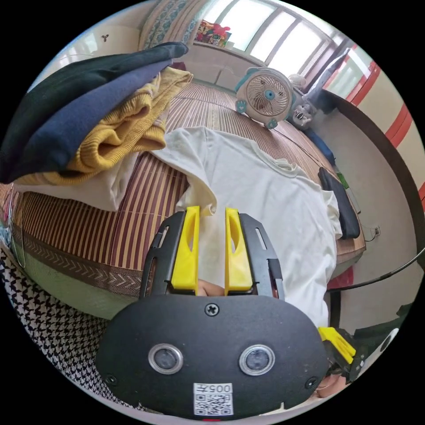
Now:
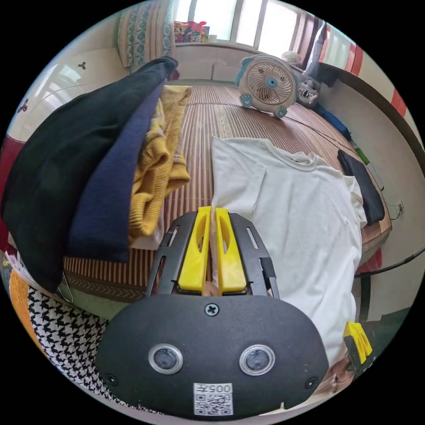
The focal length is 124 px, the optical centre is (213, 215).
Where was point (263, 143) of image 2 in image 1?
[248, 143]
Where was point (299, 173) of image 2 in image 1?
[279, 176]
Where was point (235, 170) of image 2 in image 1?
[215, 157]
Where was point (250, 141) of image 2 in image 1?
[235, 138]
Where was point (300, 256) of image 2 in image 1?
hidden
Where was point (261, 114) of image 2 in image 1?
[252, 122]
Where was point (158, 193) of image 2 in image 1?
[127, 142]
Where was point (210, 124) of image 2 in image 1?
[201, 117]
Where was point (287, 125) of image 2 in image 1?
[274, 137]
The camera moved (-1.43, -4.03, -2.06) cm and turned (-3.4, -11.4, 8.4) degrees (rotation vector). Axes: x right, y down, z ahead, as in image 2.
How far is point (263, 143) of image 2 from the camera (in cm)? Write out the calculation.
Match in image 1: (248, 143)
Lens distortion: too large to triangulate
Estimated depth ≈ 30.1 cm
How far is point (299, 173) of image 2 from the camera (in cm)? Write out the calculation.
Match in image 1: (279, 176)
Lens distortion: too large to triangulate
Estimated depth ≈ 28.6 cm
